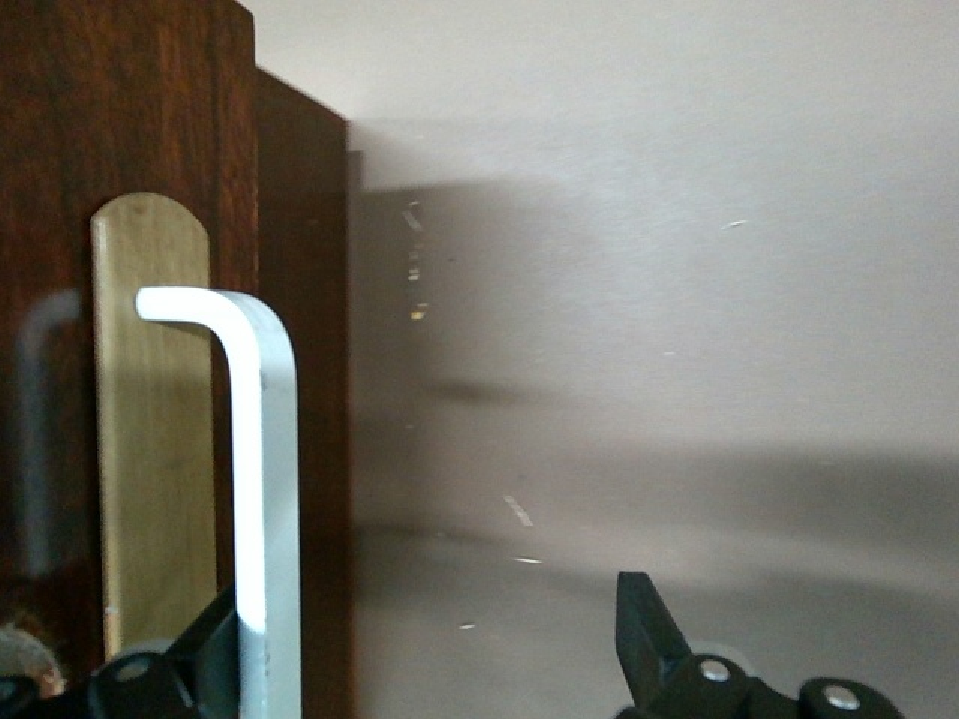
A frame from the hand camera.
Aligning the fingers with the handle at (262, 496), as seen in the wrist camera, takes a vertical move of 39 millimetres up.
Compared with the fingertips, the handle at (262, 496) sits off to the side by 36 millimetres to the left.
